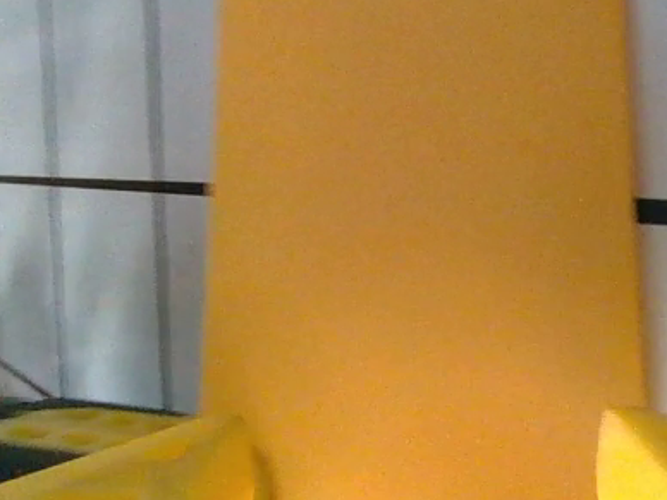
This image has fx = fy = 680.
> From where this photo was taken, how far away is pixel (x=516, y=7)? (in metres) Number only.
0.11
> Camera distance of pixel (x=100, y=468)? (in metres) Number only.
0.08
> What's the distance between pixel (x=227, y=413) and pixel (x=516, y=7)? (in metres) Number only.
0.14
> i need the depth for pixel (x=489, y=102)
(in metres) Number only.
0.12
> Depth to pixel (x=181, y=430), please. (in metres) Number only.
0.09
